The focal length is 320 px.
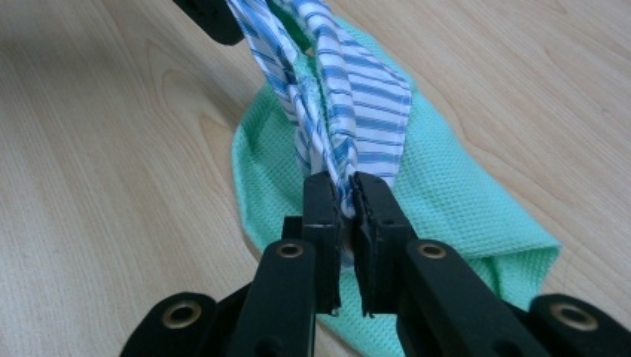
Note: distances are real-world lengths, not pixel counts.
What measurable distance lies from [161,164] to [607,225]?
0.799ft

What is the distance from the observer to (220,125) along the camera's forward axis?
0.186 meters

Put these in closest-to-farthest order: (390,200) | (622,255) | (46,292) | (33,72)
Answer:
(390,200) < (46,292) < (622,255) < (33,72)

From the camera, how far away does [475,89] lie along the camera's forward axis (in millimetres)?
211

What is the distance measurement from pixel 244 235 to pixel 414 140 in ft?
0.312

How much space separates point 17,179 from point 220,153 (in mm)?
102

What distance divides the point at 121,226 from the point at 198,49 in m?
0.122

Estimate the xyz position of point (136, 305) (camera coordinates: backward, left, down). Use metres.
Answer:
(-0.142, 0.079, 0.056)

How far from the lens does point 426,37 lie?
23.0cm

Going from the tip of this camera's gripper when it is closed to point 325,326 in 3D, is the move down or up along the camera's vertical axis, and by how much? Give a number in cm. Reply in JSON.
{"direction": "down", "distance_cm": 5.8}

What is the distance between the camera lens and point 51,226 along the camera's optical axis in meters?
0.155

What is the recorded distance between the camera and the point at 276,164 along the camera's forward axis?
171 mm

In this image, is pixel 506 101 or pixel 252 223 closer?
pixel 252 223

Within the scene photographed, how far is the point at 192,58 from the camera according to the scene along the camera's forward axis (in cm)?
20.7

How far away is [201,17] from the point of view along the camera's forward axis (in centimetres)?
14.7

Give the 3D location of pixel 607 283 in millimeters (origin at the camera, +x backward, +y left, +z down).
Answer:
(-160, -146, 53)

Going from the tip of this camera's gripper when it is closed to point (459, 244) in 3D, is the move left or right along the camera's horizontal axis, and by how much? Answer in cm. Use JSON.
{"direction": "right", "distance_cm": 5.4}

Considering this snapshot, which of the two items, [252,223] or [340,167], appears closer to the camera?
[340,167]

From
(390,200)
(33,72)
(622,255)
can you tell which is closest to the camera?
(390,200)

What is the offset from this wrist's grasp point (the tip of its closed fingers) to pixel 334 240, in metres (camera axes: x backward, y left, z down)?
(0.036, 0.004, 0.008)

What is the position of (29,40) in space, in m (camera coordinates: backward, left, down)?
(-0.204, 0.181, -0.087)

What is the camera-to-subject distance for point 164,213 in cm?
16.1

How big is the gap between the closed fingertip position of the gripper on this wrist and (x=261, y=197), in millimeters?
65

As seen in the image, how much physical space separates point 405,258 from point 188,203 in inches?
4.97

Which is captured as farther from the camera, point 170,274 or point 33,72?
point 33,72

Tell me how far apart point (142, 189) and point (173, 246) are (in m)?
0.036

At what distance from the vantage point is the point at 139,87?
0.638ft
